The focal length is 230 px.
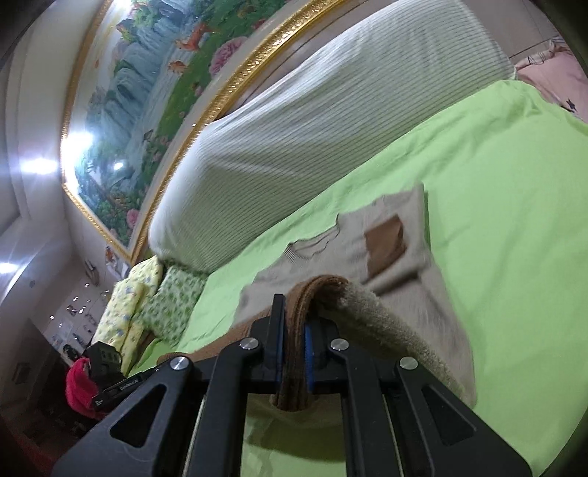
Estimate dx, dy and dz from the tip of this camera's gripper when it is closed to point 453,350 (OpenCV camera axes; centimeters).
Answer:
(14.4, 6.0, 2.0)

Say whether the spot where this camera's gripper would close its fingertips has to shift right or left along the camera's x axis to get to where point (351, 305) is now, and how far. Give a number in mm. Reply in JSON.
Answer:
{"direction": "right", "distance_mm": 28}

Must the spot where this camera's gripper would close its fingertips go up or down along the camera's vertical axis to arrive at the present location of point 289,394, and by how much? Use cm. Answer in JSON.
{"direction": "down", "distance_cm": 2.7}

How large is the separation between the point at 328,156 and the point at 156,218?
74.4cm

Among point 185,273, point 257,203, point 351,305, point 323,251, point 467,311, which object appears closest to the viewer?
point 351,305

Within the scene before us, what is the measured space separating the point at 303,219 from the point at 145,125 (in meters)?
0.86

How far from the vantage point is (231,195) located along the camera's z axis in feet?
2.12

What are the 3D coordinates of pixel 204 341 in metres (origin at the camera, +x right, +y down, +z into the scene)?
(-0.268, 0.300, 0.612)

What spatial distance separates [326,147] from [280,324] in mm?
514

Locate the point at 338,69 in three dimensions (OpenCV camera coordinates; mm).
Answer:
(110, -411, 411)

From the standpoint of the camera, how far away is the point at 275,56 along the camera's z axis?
1.783ft

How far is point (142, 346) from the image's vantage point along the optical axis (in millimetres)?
751

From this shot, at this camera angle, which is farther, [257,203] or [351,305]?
[257,203]

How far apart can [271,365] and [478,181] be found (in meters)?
0.36

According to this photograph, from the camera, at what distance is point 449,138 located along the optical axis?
13.18 inches

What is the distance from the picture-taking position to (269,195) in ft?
2.05

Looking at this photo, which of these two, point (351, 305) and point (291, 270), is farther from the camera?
point (291, 270)

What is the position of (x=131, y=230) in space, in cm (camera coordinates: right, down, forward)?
(-108.5, -8.6, 125.4)

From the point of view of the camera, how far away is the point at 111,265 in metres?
1.70

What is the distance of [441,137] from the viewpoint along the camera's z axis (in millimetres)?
351

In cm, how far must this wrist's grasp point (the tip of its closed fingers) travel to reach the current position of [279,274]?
41.0

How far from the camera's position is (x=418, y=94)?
1.266ft

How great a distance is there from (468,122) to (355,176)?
1.015ft

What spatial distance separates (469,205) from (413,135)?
265 mm

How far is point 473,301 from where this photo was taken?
161mm

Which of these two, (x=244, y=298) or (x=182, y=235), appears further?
(x=182, y=235)

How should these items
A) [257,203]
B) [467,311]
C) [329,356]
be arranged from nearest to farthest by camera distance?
1. [329,356]
2. [467,311]
3. [257,203]
